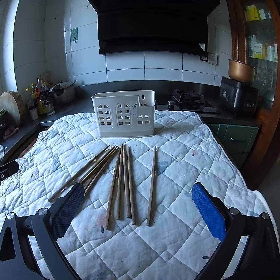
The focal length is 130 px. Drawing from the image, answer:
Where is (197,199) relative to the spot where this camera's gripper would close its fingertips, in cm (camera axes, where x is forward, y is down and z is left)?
(-3.0, 0.7, -5.1)

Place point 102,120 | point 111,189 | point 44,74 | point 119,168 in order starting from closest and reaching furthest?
point 111,189
point 119,168
point 102,120
point 44,74

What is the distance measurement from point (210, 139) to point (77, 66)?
1201mm

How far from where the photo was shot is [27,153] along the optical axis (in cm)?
37.5

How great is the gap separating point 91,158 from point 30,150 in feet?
1.008

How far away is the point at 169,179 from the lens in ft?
0.937

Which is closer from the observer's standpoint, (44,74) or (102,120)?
(102,120)

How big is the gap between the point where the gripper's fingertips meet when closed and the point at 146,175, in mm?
177

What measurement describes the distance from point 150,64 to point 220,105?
66.0 centimetres

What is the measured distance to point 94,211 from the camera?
0.708ft

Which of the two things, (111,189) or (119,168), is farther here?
(119,168)

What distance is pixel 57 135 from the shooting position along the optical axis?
0.482 meters

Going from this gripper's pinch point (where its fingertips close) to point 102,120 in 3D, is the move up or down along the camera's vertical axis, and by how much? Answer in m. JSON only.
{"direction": "up", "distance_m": 0.108}

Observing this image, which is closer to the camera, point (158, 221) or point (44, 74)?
point (158, 221)

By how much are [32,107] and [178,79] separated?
1.213 m

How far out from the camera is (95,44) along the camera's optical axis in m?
0.889

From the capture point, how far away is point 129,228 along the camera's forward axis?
19.0 cm

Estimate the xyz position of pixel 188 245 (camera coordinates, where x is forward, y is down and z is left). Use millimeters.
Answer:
(156, 170, -81)

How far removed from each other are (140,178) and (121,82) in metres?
0.980

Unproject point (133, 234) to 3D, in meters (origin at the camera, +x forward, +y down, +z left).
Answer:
(0.180, 0.157, 0.010)

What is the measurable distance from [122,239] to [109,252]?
3.3cm

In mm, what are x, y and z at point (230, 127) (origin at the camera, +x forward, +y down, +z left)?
(687, -81, -563)

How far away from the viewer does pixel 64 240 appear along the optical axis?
0.506 feet

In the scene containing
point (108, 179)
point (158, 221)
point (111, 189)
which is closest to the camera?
point (158, 221)

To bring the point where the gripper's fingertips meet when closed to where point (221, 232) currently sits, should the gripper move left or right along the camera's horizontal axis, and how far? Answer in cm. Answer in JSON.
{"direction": "right", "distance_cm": 5.1}

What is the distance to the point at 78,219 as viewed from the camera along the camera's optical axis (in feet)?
0.648

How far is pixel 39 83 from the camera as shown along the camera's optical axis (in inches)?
28.12
